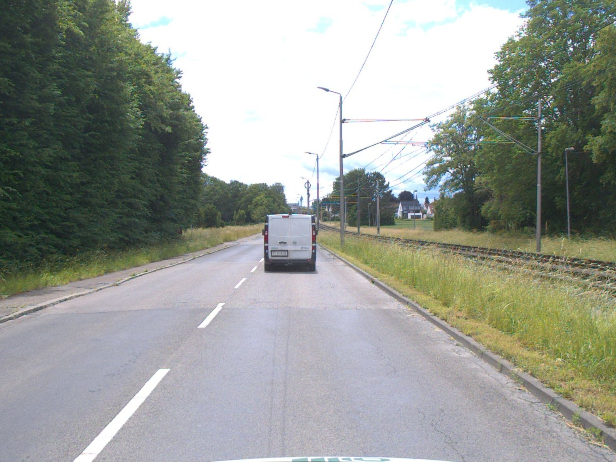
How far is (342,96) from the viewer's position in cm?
3571

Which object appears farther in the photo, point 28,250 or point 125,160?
point 125,160

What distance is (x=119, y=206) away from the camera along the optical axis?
31.4 meters

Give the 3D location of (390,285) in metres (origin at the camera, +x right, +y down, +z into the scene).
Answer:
(2.05, 1.28, 15.42)

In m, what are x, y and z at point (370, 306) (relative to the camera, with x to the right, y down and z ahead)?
(1.22, 1.40, 12.13)

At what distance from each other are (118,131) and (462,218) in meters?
57.3

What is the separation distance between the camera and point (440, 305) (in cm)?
1114

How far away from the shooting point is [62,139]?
24.7 m

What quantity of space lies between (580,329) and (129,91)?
24.6m

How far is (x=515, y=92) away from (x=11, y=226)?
3695cm

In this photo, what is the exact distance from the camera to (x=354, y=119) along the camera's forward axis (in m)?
35.3

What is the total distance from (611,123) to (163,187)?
26.8m

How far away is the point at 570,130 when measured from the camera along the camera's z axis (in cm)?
4005

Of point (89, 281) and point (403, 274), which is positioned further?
point (89, 281)

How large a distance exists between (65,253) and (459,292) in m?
19.8

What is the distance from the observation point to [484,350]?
7671 millimetres

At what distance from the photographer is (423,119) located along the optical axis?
35.1 metres

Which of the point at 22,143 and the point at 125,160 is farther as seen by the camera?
the point at 125,160

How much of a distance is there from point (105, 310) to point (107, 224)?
1732cm

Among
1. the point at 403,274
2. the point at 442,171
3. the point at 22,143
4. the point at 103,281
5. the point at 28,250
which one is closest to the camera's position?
the point at 403,274

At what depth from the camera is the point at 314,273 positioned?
66.6ft

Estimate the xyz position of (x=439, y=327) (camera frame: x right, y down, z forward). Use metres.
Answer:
(2.01, 1.42, 9.53)

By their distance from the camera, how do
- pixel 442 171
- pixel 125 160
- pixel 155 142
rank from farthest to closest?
pixel 442 171 > pixel 155 142 > pixel 125 160
